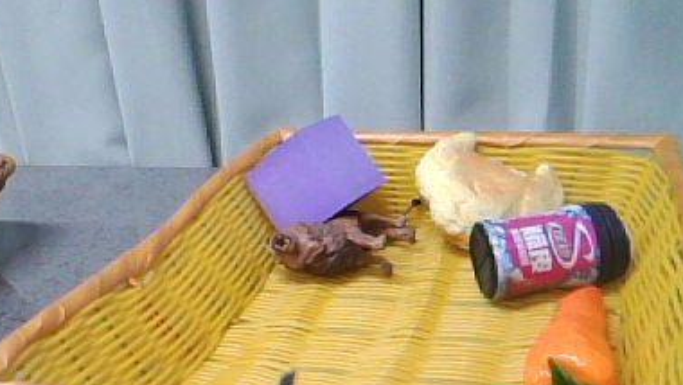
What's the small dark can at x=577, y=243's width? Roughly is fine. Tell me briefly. I'd put it at 4 centimetres.
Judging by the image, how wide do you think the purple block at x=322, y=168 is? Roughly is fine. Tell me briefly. Roughly 8 centimetres.
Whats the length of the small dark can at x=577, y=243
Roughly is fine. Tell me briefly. Approximately 9 centimetres.
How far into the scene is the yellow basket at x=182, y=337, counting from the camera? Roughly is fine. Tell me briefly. Close to 49 centimetres.
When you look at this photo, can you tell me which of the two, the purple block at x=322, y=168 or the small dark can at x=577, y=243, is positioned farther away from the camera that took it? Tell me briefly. The purple block is further.
